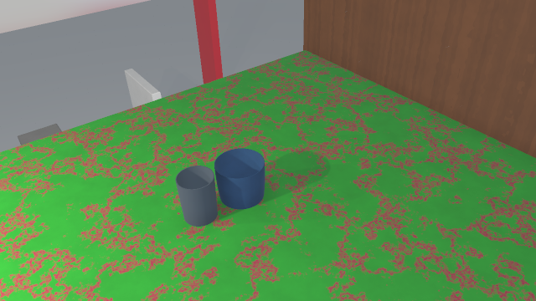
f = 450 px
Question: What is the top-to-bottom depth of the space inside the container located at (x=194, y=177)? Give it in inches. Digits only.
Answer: 3.6

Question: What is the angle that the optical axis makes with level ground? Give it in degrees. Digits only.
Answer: 35

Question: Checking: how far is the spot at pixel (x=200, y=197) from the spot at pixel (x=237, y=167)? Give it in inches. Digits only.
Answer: 6.3

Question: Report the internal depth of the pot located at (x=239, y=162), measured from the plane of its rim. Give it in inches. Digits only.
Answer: 3.3

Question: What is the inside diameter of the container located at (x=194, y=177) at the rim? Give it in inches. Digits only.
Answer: 2.8

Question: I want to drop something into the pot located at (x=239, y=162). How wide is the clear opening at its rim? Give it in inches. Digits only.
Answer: 4.0

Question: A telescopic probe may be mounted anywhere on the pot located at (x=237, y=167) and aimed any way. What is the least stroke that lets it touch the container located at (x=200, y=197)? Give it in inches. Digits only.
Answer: 0.5

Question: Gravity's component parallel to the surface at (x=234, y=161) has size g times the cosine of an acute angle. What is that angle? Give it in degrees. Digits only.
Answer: 1

